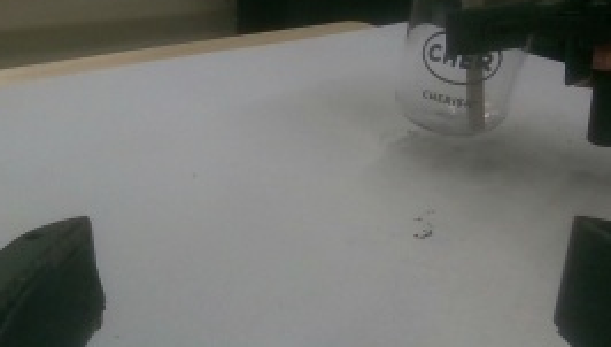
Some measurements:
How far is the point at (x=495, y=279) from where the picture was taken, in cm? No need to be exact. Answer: About 24 cm from the camera.
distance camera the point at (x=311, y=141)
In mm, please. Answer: That's 344 mm.
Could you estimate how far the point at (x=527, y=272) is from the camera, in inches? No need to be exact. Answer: It's roughly 10 in from the lens.
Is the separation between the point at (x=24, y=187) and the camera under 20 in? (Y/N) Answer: Y
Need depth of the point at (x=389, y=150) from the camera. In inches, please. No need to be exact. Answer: Close to 14 in.
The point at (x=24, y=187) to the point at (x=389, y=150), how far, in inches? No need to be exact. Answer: About 9 in, straight-line.
